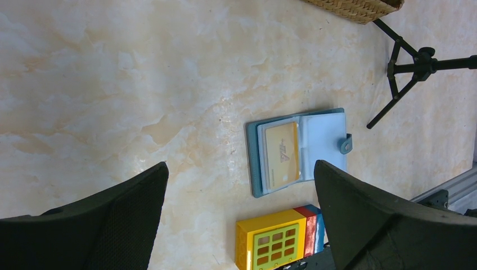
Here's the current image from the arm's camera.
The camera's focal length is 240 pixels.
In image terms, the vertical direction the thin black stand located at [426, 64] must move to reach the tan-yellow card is down.
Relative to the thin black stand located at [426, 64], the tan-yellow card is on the left in the image.
